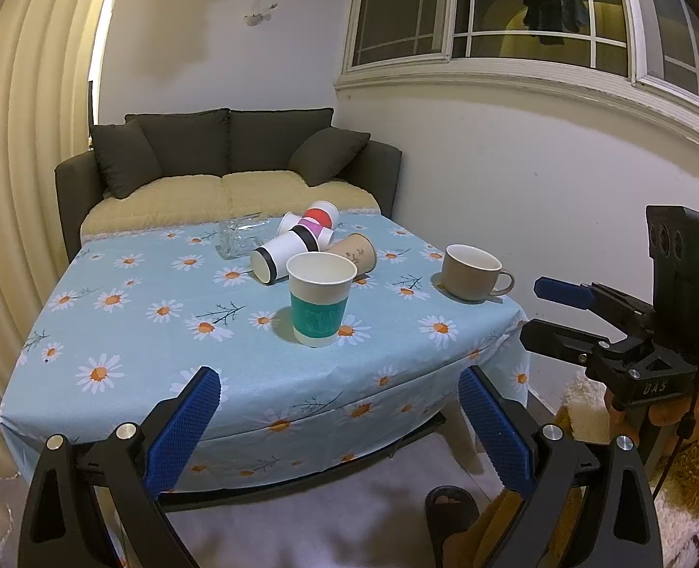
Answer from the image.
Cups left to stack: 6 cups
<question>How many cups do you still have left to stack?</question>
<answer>6 cups</answer>
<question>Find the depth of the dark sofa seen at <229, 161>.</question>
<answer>around 1323 mm</answer>
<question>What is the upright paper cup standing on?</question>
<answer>The upright paper cup is standing on the table covered with a floral tablecloth.</answer>
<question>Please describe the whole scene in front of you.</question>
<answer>A table covered with a light blue daisy-print cloth holds several paper cups, a clear container and a mug with a handle. Behind it is a dark grey sofa with cushions, with a curtain on the left and windows on the right. Gripper jaws are visible at the bottom, and someone on the right is holding another gripper device.</answer>
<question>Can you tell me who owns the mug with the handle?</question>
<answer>No, I can't tell who owns the mug from the photo.</answer>
